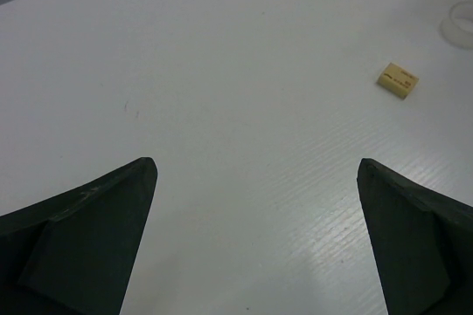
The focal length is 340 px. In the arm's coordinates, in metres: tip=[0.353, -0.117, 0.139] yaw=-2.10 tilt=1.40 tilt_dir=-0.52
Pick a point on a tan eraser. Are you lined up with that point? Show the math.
Tan eraser: pixel (394, 78)
Spot straight below the gripper: (267, 235)
Gap right in the picture: about 0.122 m
Gap up in the picture: about 0.142 m
Picture right, in the arm's axes = (cos(yaw), sin(yaw)) = (cos(-2.10), sin(-2.10)) = (-0.505, -0.863)
Picture up, in the arm's axes = (-sin(yaw), cos(yaw)) = (0.863, -0.505)
Move = gap right * picture right + gap up * picture up = 0.122 * (-0.505, -0.863) + 0.142 * (0.863, -0.505) = (0.061, -0.177) m
Target = tip + move = (0.353, -0.117) + (0.061, -0.177) = (0.414, -0.294) m
Distance to move = sqrt(0.061^2 + (-0.177)^2) = 0.187 m
Lined up (within 0.02 m)? 0.187 >= 0.02, so no
